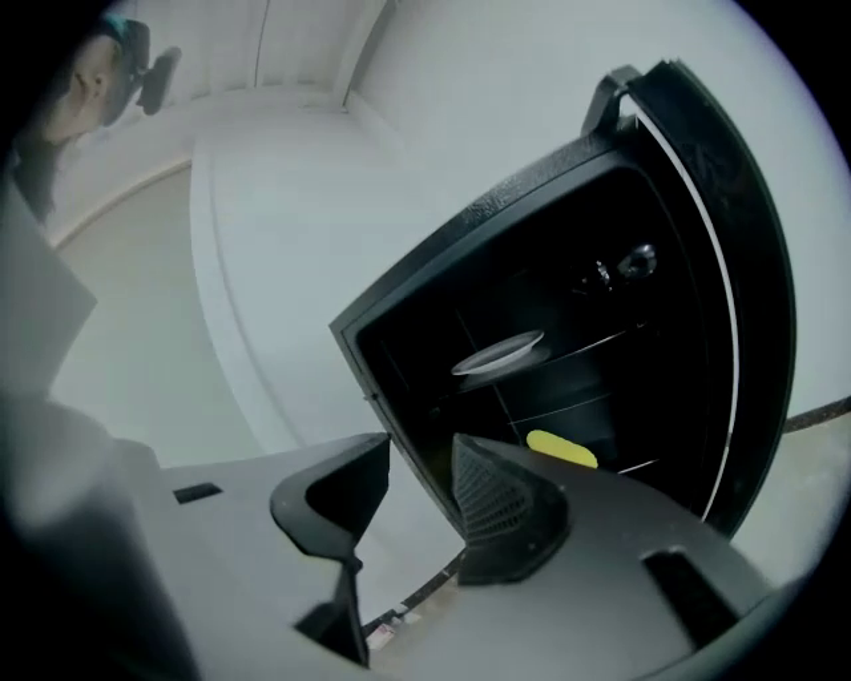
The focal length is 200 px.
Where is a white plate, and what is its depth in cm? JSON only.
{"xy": [497, 355], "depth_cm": 32.2}
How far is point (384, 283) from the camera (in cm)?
19.7
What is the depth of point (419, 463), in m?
0.246
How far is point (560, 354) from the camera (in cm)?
23.3
